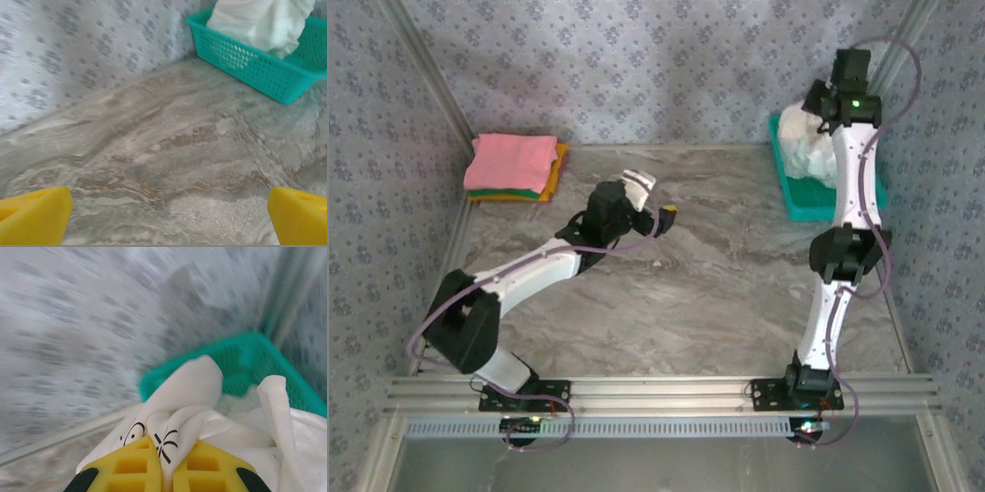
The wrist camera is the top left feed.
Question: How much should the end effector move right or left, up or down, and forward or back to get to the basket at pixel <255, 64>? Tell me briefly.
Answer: Should be 18.5 centimeters right, 0.2 centimeters up and 36.9 centimeters forward.

